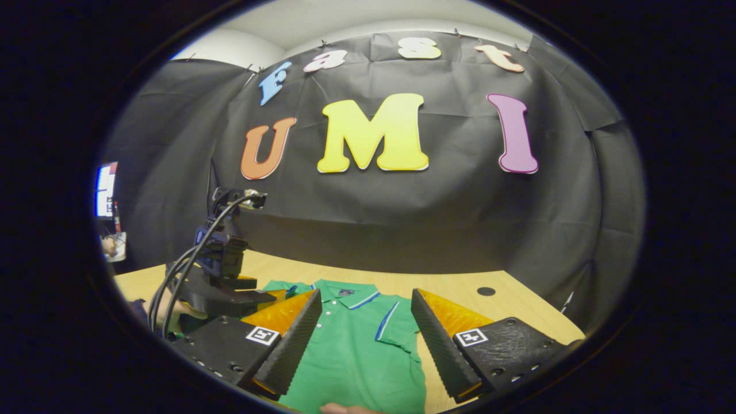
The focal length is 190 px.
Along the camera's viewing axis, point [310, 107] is 61.0cm out.
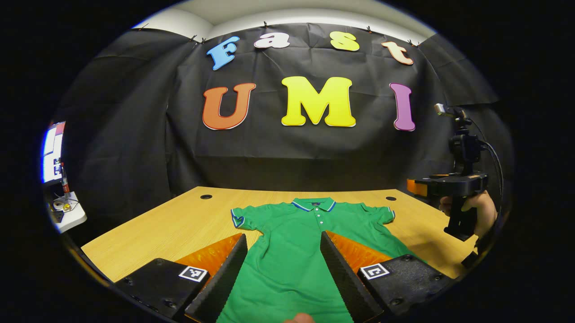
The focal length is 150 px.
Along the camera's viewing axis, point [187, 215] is 37.8cm out.
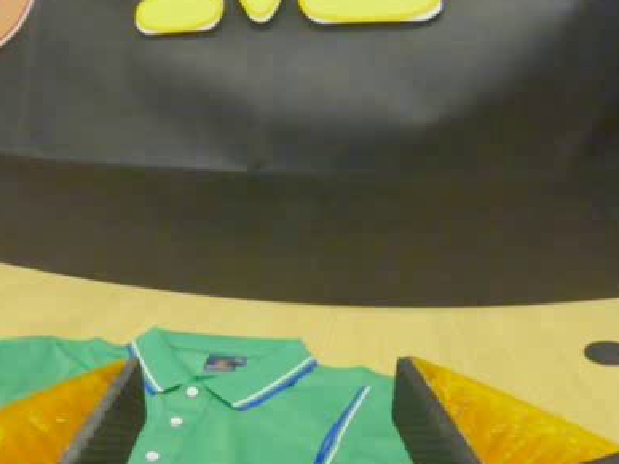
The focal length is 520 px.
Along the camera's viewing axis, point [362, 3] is 47.8cm out.
